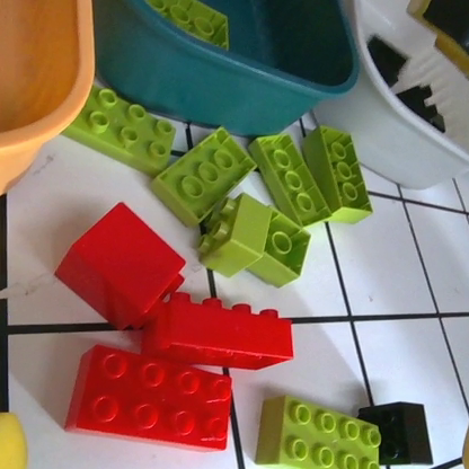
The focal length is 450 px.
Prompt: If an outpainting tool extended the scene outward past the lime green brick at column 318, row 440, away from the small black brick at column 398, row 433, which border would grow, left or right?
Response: Left

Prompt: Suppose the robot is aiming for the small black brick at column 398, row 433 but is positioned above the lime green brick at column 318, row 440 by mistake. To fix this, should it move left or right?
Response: Right

